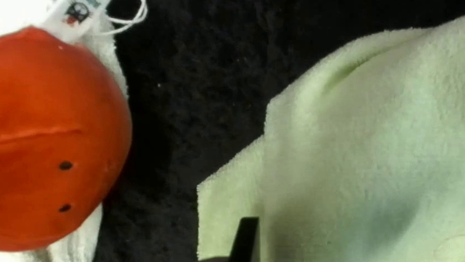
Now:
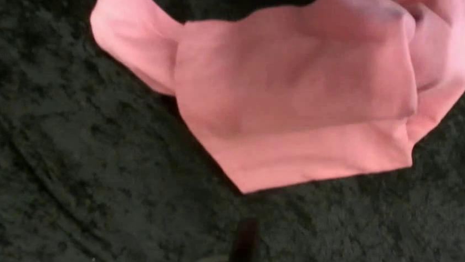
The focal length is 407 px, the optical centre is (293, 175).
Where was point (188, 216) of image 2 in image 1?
out of view
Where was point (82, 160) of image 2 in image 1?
out of view
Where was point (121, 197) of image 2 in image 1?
out of view
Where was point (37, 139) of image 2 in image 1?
out of view
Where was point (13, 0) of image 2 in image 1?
out of view
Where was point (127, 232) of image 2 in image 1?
out of view
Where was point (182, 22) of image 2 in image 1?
out of view
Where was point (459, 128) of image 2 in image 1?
out of view
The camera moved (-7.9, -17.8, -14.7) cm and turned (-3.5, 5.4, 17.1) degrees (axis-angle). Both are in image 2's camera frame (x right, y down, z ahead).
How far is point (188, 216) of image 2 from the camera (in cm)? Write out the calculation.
In image 1: out of view, so can't triangulate
Estimated depth ~ 30.1 cm
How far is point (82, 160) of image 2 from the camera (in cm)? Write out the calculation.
In image 1: out of view, so can't triangulate
Estimated depth ~ 27.6 cm
